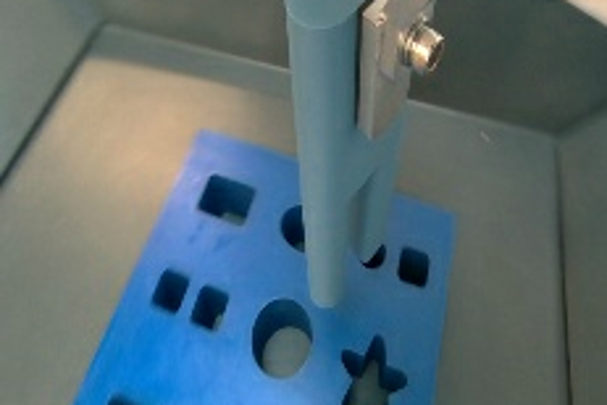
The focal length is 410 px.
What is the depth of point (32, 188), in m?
0.400
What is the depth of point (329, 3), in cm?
11.0
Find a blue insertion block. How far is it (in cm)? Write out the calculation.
Pixel: (216, 377)
Endpoints: (114, 318), (438, 357)
Apparent size = √((438 - 114)² + (357 - 318)²) = 326 px
Real size ≈ 23.0 cm
Depth = focal length × real size / apparent size = 410 × 23.0 / 326 = 28.9 cm
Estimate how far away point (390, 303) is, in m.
0.299
